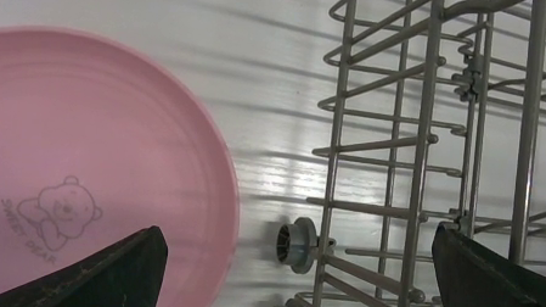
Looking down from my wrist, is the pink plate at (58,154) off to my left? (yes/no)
yes
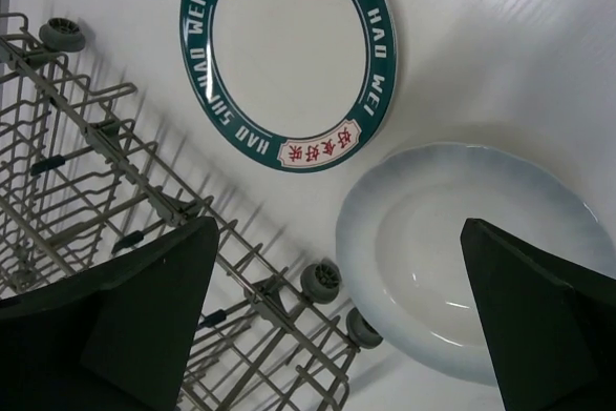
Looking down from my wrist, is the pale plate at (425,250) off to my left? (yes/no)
no
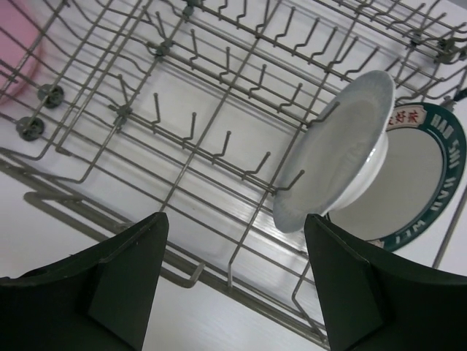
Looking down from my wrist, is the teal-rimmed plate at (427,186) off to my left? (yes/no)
no
